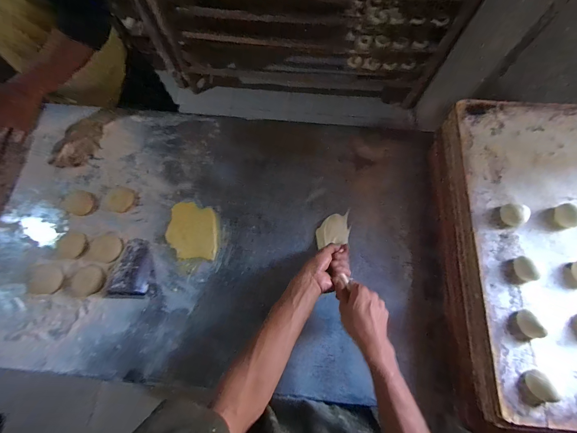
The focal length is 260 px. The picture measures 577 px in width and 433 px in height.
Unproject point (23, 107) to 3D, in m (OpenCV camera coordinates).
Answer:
(-0.656, -0.270, 0.652)

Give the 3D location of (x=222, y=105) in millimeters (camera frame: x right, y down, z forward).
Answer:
(-502, -847, 2015)

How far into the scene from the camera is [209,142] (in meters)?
0.69

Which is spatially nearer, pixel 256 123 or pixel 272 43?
pixel 256 123

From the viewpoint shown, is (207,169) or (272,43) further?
(272,43)

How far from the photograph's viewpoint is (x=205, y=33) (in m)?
1.65

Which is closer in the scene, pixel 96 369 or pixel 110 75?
pixel 96 369

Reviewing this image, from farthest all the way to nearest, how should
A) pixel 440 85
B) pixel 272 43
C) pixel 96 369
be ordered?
1. pixel 272 43
2. pixel 440 85
3. pixel 96 369

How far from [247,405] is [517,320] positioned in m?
0.46

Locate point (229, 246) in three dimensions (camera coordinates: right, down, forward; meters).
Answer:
(-0.132, 0.068, 0.590)

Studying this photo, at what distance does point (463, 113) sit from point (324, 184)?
340 mm

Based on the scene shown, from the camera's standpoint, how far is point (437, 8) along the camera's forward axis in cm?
129.1

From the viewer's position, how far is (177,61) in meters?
1.70

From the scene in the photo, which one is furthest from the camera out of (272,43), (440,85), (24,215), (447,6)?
(272,43)

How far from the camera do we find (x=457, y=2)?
1246 mm

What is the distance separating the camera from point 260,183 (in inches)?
24.70

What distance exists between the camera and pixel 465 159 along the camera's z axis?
54.5cm

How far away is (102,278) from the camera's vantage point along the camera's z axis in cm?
58.7

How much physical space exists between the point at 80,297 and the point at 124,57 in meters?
0.68

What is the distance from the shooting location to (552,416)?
1.335ft

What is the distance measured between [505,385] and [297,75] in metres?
2.02

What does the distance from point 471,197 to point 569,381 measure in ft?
1.07

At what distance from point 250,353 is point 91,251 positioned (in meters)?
0.46
